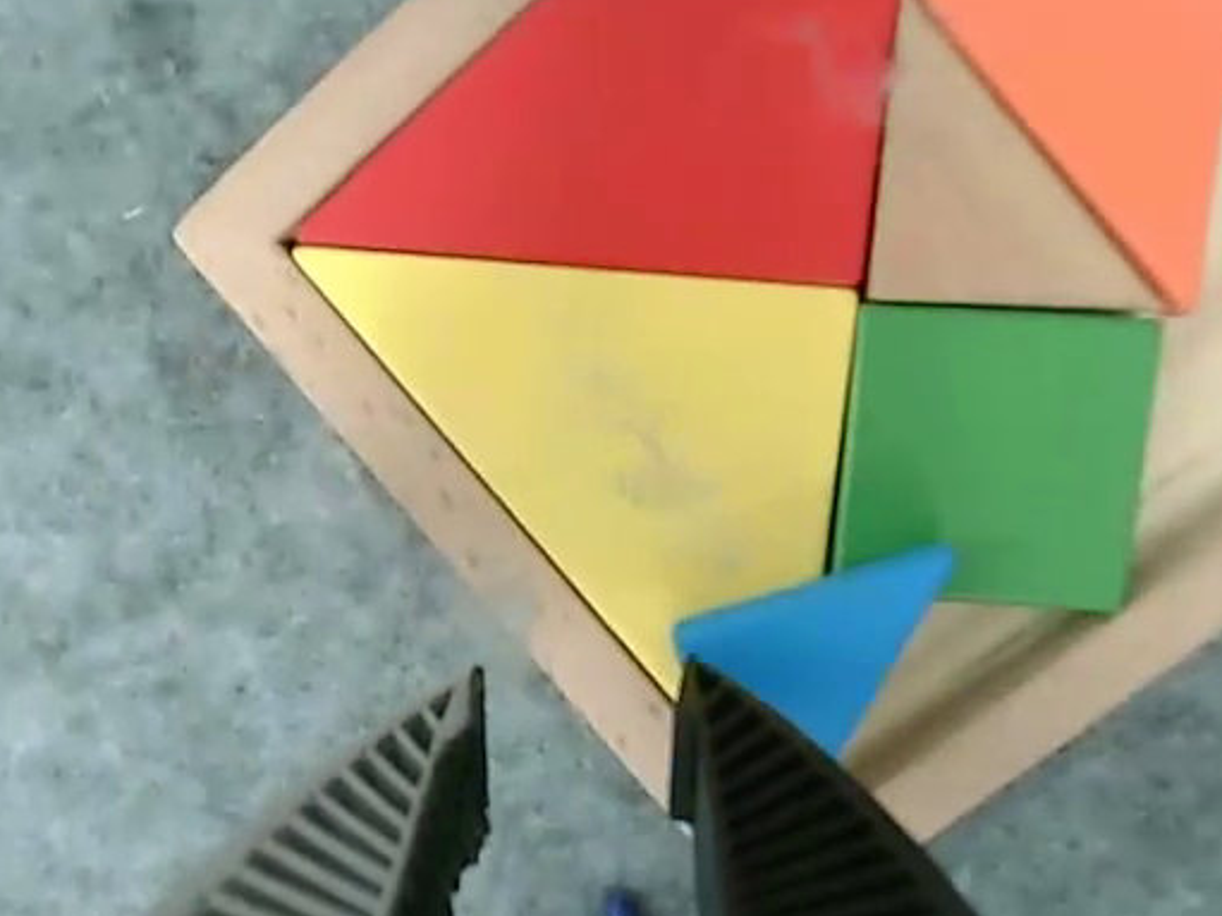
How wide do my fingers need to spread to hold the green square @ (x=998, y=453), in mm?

36 mm.

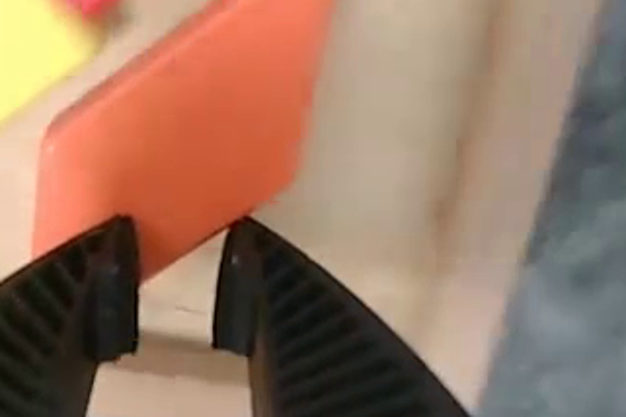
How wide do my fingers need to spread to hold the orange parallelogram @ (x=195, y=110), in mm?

27 mm.

